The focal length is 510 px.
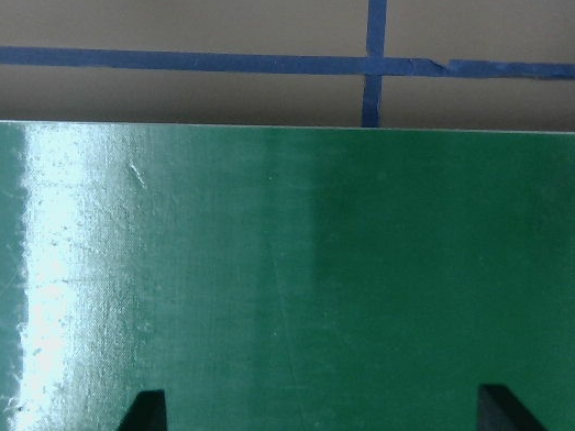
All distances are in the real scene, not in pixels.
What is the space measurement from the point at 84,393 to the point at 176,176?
10.8 cm

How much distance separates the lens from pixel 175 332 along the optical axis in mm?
231

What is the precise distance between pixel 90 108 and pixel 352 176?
6.40 inches

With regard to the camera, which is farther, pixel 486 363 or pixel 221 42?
pixel 221 42

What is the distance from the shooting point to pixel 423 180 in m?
0.225

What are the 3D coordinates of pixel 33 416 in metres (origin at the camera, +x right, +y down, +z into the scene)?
(-0.116, 0.092, 0.232)

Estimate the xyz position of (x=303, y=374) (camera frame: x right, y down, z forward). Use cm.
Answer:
(0.7, 7.2, 23.1)

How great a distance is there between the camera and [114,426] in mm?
232

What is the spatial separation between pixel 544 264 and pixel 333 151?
106 millimetres

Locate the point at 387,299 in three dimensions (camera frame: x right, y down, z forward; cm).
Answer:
(4.5, 3.8, 22.9)

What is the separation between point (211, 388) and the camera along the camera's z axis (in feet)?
0.759

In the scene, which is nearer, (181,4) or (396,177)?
(396,177)

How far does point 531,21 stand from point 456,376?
7.76 inches

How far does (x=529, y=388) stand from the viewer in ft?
0.752

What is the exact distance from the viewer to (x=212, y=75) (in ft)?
0.949

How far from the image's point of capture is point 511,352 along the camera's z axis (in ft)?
0.751

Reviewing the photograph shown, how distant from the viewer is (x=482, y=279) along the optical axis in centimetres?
22.8

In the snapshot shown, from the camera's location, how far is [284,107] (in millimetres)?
290

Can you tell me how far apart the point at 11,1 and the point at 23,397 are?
0.216m

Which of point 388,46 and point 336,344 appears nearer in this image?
point 336,344

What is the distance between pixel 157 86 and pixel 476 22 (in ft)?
0.597
